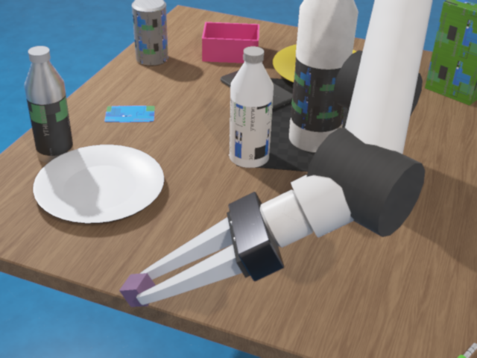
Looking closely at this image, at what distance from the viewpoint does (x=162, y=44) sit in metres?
1.340

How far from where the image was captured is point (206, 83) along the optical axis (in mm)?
1308

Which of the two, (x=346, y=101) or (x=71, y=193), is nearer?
(x=346, y=101)

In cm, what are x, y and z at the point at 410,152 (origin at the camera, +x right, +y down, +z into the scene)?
(29.0, -4.5, 113.8)

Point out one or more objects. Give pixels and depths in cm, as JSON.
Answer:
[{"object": "cube", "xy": [136, 288], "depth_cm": 71.7}, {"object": "card", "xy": [130, 114], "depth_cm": 121.0}]

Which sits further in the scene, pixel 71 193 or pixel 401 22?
pixel 71 193

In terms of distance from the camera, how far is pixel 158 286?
71.3cm

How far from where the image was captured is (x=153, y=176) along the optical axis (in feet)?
3.425

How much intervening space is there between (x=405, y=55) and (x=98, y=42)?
232.8cm

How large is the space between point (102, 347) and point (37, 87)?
2.598 feet

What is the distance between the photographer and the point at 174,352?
1.586m

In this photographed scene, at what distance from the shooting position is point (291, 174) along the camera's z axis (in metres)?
1.080

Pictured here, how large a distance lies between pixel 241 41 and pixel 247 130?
36.6 centimetres

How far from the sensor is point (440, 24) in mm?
1234

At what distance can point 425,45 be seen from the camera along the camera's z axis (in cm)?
294.2

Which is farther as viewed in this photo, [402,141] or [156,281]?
[156,281]

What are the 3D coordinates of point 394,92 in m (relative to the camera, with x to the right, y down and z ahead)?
(0.165, -0.092, 0.714)

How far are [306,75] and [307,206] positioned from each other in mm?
418
